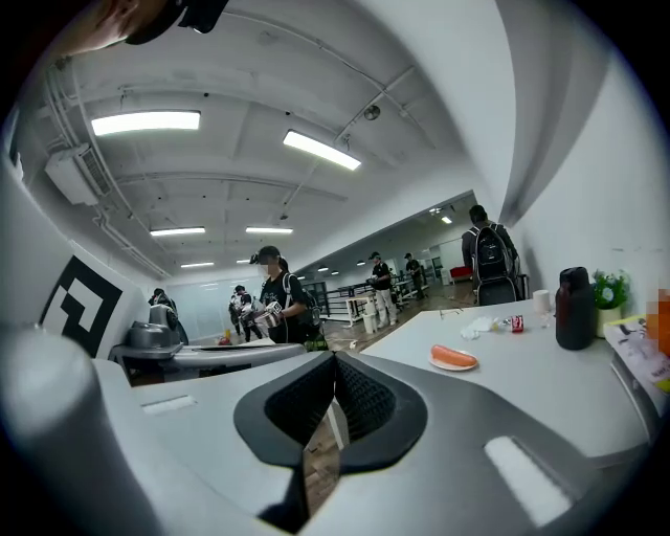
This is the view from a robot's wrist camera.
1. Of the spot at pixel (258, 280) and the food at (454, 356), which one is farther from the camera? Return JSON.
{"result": "spot at pixel (258, 280)"}
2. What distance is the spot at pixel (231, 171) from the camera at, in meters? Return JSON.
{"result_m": 2.2}
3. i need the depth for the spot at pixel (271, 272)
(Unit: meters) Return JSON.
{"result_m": 1.3}
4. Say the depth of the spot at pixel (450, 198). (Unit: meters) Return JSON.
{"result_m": 2.2}
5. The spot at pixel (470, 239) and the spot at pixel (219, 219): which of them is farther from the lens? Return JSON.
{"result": "spot at pixel (219, 219)"}
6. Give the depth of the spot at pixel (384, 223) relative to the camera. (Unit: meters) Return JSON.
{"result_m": 3.2}
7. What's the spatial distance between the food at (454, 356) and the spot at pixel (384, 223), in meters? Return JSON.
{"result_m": 3.1}
